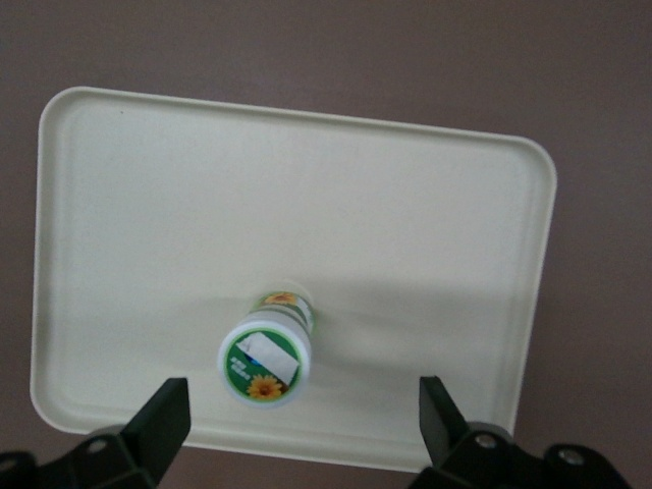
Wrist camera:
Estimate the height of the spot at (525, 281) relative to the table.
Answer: 0.000 m
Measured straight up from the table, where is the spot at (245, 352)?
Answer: 0.096 m
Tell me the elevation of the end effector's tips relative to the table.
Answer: 0.152 m
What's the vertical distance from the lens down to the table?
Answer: 0.301 m
